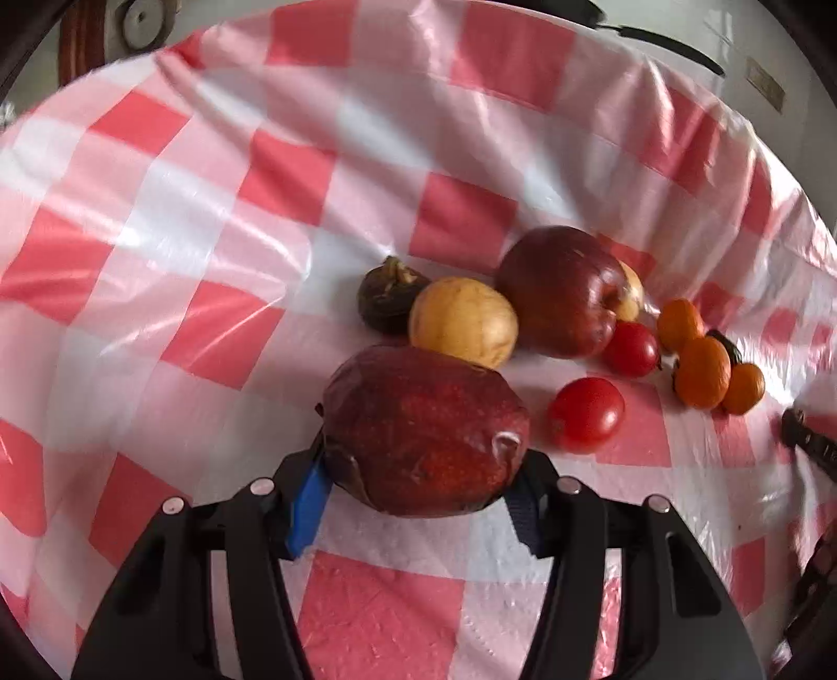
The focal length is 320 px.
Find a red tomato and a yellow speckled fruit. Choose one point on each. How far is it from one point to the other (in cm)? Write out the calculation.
Red tomato: pixel (585, 414), depth: about 11.4 cm
Yellow speckled fruit: pixel (460, 317), depth: about 12.0 cm
Offset in the image plane: about 6.3 cm
Depth offset = 12.0 - 11.4 = 0.6 cm
Total distance = sqrt(offset in the image plane^2 + depth offset^2) = sqrt(6.3^2 + 0.6^2) = 6.3 cm
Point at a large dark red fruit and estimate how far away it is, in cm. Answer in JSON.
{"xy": [428, 433], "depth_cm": 7.4}
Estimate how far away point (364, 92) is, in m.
0.131
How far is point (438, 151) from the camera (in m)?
0.153
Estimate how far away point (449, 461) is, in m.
0.074
